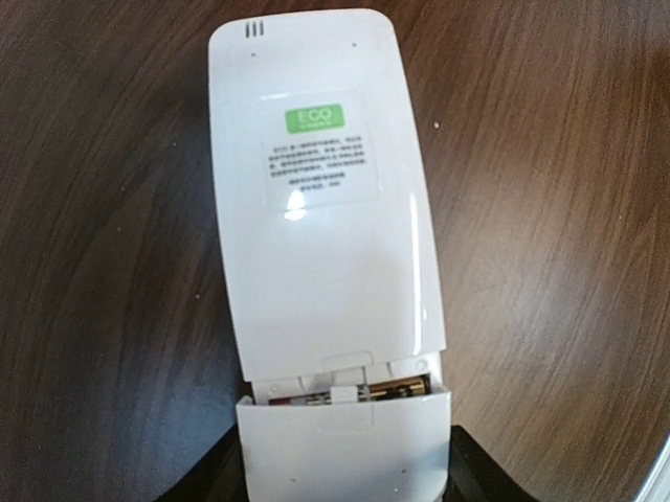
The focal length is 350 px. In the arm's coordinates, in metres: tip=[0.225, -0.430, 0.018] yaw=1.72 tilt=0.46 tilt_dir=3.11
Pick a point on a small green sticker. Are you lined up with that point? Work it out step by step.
Small green sticker: at (312, 119)
Spot straight below the gripper: (347, 444)
Error right in the picture ≈ -0.011 m
Error up in the picture ≈ 0.089 m
Picture right, in the arm's axes = (cos(yaw), sin(yaw)) = (cos(1.72), sin(1.72)) = (-0.149, 0.989)
Picture up, in the arm's axes = (-sin(yaw), cos(yaw)) = (-0.989, -0.149)
Move = error right · picture right + error up · picture up = -0.011 · (-0.149, 0.989) + 0.089 · (-0.989, -0.149) = (-0.086, -0.024) m
Goal = tip + move = (0.225, -0.430) + (-0.086, -0.024) = (0.139, -0.454) m
Distance to move = √((-0.086)² + (-0.024)²) = 0.089 m
Lined up (within 0.02 m)? 0.089 ≥ 0.02, so no
